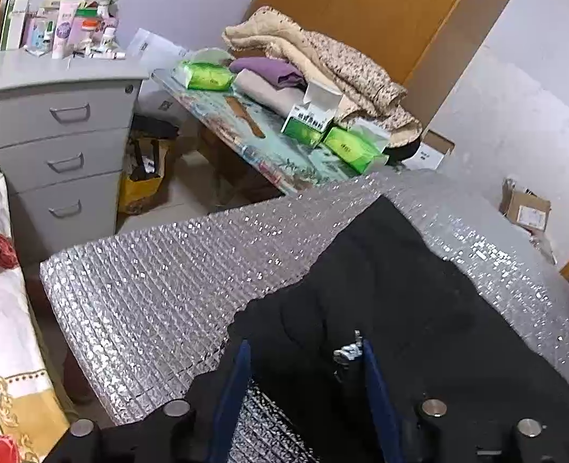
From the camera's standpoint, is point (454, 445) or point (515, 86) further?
point (515, 86)

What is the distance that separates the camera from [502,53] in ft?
3.601

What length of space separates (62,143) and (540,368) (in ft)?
3.076

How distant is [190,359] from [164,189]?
126.1 centimetres

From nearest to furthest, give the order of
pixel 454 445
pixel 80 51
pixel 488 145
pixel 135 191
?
pixel 454 445
pixel 80 51
pixel 135 191
pixel 488 145

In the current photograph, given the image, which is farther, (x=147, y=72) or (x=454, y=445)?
(x=147, y=72)

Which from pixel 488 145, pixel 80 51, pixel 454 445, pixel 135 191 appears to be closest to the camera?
pixel 454 445

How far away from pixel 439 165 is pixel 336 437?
1.440 metres

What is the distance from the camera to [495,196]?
1290mm

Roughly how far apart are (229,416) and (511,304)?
1.088 ft

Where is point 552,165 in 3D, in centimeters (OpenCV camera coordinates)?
(117.5, -32.4, 107.8)

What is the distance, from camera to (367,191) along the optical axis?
331 millimetres

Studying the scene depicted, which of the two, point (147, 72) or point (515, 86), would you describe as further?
point (515, 86)

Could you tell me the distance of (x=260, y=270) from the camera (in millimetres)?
180

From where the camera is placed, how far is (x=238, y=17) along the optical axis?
4.082ft

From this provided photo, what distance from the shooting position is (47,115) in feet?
1.891

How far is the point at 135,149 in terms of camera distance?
104.3 cm

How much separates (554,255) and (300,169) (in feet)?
4.367

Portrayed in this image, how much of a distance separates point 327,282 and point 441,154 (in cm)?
141.9

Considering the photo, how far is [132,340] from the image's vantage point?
117mm

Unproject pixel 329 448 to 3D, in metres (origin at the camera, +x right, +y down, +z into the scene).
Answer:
(0.017, 0.083, 0.106)

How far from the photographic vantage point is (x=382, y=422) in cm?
7.2

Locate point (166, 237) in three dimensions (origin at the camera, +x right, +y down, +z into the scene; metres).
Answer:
(-0.064, 0.002, 0.171)
